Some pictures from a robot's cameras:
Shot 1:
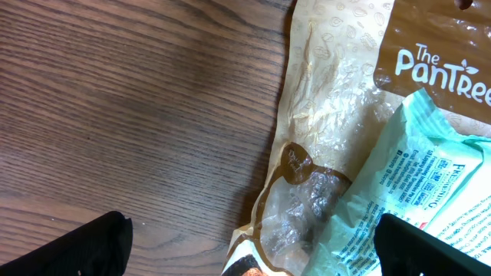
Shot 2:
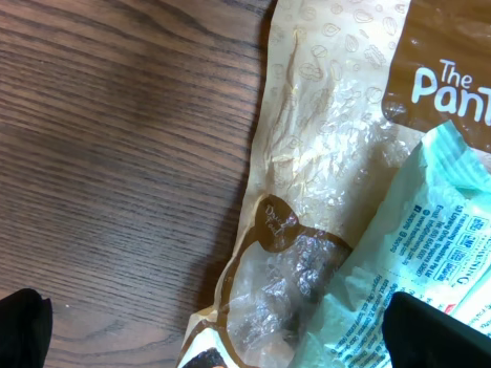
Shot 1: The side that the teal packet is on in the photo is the right.
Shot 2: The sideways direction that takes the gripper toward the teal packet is right.
